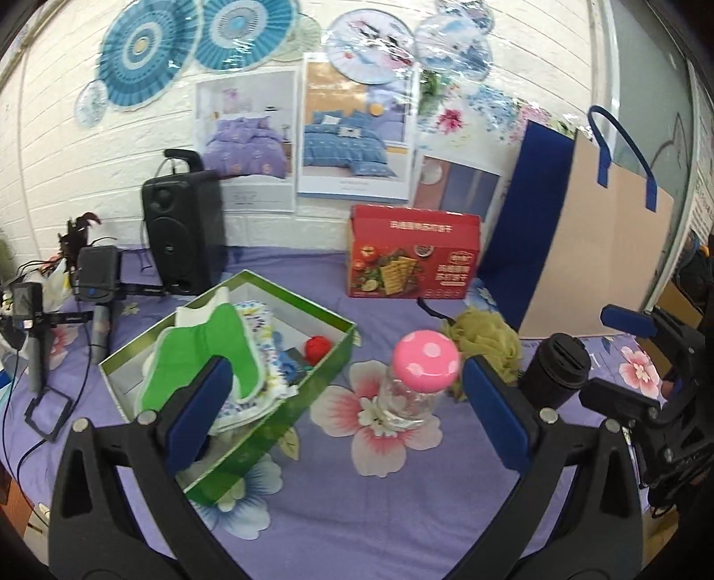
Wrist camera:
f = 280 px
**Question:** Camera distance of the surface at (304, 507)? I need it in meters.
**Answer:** 0.210 meters

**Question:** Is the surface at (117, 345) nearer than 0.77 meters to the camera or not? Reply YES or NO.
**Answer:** YES

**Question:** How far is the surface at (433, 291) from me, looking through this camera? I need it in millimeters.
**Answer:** 510 millimeters

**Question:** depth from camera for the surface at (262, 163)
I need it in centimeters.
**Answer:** 48.3 centimeters

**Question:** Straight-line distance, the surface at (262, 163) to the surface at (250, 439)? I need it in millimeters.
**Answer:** 471 millimeters

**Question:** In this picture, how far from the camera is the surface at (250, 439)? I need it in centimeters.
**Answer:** 21.6 centimeters

